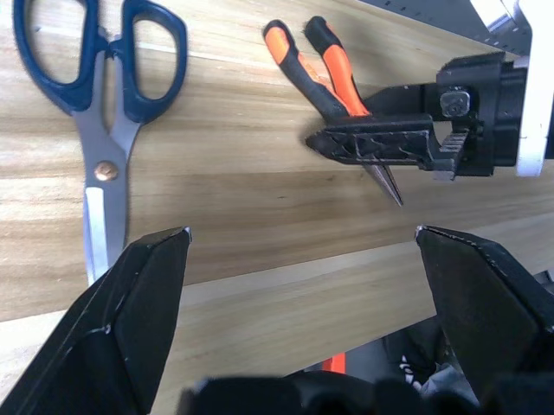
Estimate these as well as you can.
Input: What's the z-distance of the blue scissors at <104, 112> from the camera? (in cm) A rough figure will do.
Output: 16 centimeters or so.
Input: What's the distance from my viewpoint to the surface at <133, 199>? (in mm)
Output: That's 167 millimeters.
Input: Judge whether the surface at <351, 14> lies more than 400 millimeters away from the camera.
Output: No.
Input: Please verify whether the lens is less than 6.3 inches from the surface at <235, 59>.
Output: No.
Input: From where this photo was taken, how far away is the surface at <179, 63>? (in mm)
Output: The camera is 185 millimeters from the surface at <179, 63>.
